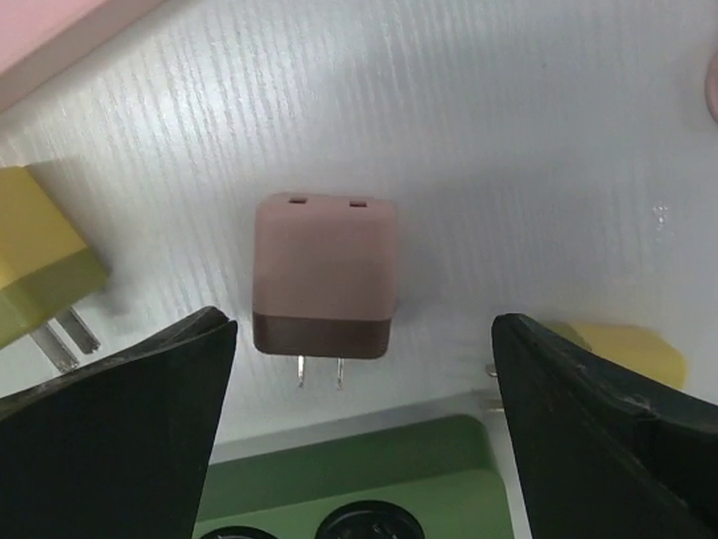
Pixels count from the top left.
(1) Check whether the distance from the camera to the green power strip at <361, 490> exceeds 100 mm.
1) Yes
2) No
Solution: 1
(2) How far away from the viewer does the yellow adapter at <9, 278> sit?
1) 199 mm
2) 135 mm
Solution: 2
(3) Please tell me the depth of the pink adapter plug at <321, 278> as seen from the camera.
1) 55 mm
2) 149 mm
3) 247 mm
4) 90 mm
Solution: 2
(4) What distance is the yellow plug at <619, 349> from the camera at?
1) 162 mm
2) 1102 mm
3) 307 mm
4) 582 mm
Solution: 1
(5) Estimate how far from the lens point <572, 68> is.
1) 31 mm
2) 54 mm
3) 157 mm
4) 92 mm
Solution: 3
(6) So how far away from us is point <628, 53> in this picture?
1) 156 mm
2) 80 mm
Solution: 1
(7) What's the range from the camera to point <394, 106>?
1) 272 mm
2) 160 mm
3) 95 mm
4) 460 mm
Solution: 2
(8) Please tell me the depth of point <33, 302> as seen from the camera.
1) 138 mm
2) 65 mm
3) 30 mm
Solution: 1
